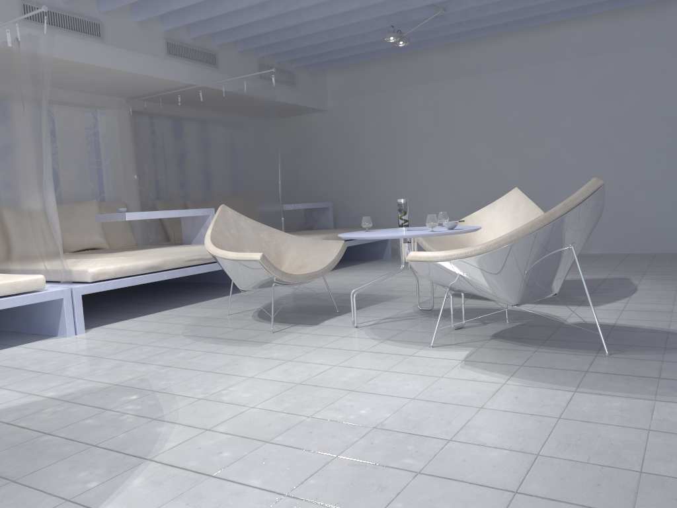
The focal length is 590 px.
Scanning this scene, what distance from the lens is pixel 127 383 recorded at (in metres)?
2.52

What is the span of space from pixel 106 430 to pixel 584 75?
6117 millimetres

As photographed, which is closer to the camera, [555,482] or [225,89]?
[555,482]

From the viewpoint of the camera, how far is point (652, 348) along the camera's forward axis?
256 cm

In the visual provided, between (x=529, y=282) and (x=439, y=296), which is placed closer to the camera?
(x=529, y=282)

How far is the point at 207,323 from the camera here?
3.78 metres

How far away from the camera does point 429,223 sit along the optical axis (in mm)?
3111

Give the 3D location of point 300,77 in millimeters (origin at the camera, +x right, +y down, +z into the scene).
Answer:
(-486, -2260, 7492)

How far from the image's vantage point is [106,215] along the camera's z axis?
5.06 meters

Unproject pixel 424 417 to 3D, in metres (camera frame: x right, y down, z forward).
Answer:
(0.28, 0.53, 1.92)

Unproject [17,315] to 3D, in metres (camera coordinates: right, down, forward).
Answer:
(-2.11, 0.41, 3.86)

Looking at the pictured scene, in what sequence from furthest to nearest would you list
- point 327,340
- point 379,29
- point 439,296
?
1. point 379,29
2. point 439,296
3. point 327,340

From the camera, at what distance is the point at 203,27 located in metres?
5.75

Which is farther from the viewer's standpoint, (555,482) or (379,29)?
(379,29)

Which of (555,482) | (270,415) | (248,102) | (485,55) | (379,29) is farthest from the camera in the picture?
(485,55)

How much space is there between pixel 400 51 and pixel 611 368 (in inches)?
215

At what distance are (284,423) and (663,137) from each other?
5.67 meters

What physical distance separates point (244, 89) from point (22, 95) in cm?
224

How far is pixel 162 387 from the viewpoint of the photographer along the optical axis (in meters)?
2.42

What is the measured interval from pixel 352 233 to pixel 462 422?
5.69 ft

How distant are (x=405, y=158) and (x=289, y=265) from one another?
3988 millimetres

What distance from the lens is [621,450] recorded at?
1.59 metres

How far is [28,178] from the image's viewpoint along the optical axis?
3.72 metres
